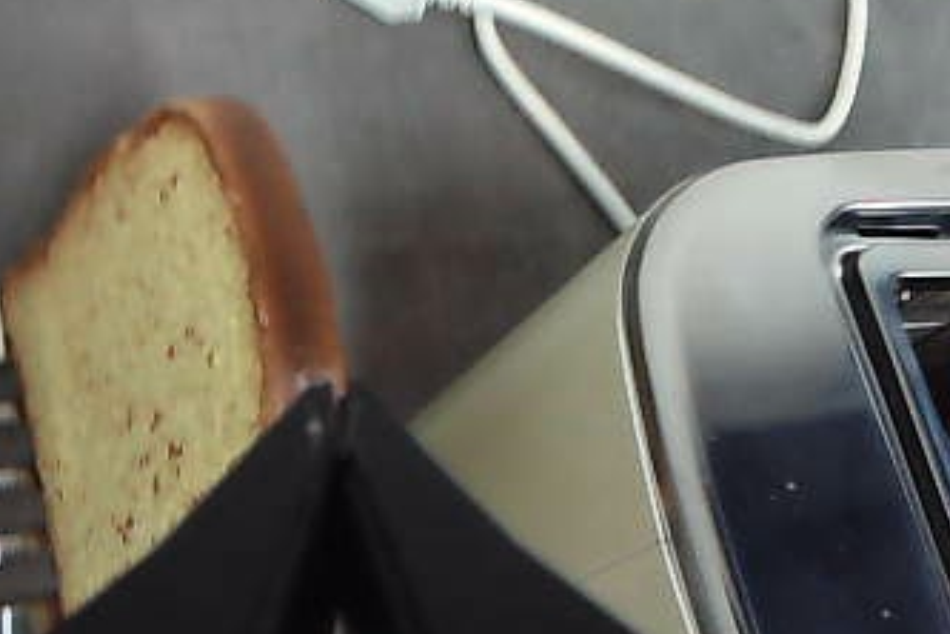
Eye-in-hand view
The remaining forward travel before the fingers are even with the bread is 6.0 inches.
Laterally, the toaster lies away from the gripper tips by 4.0 inches to the right.
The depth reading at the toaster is 9.6 inches.
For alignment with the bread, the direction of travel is left.
